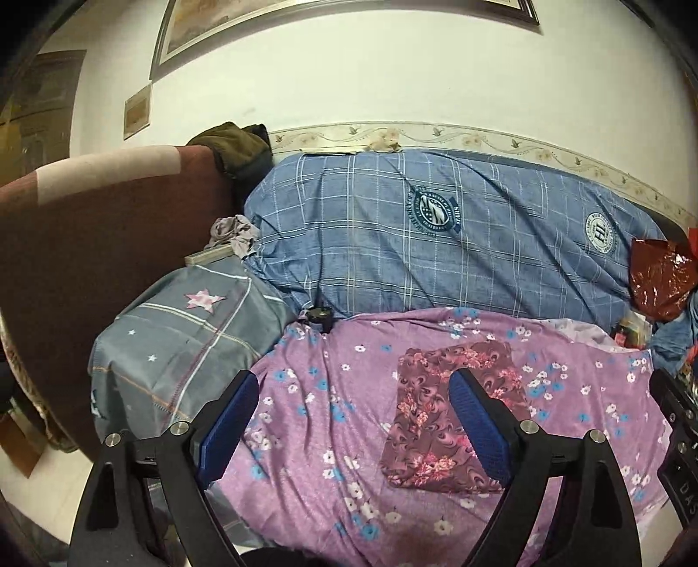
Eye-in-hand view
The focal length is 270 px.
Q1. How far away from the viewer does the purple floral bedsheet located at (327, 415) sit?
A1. 43.4cm.

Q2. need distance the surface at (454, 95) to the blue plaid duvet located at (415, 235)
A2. 60.3cm.

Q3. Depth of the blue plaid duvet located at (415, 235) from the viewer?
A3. 77.1cm.

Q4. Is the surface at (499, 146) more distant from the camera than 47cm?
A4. Yes.

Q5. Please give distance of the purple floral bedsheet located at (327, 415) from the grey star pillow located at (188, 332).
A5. 33.9cm.

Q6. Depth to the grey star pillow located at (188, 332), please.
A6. 50.2cm.

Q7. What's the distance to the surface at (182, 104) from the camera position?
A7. 100.9cm.

